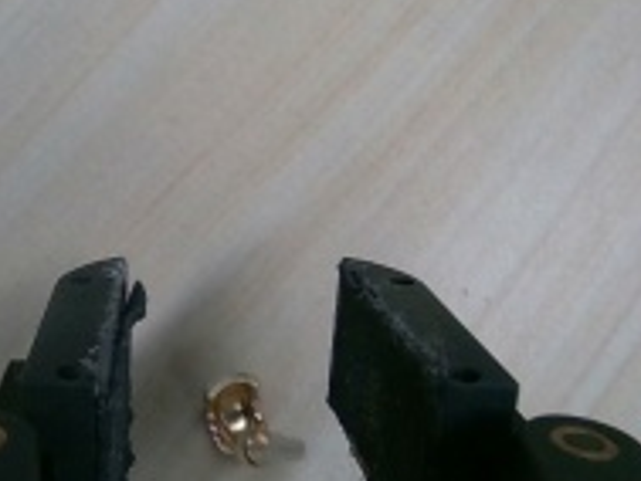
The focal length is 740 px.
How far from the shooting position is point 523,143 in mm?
150

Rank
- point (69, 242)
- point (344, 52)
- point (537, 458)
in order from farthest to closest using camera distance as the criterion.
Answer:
1. point (344, 52)
2. point (69, 242)
3. point (537, 458)

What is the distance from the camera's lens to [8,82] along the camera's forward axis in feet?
0.41

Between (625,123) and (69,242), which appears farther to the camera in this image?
(625,123)

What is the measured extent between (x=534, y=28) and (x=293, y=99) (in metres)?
0.05

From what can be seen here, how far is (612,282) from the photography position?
149 millimetres

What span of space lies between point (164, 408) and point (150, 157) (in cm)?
4.4

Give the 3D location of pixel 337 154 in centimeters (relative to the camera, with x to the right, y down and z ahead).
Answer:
(0.2, -1.6, 13.9)

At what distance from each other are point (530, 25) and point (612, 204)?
3.8 centimetres

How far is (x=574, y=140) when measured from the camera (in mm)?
153

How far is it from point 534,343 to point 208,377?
2.35 inches

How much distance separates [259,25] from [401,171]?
3.8cm

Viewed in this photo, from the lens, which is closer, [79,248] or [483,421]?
[483,421]

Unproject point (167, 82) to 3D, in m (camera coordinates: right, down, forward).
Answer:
(-0.028, -0.029, 0.133)

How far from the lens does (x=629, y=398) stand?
146 mm

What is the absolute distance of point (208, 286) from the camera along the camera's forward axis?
0.417 ft

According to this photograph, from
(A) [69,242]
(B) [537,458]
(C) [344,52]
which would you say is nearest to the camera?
(B) [537,458]

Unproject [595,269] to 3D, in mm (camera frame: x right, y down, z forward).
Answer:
(49, 6, 149)

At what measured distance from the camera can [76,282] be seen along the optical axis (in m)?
0.09

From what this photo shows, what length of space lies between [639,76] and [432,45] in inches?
1.66

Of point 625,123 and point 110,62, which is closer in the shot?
point 110,62

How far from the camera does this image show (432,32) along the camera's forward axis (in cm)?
14.9

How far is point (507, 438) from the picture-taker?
7.6cm
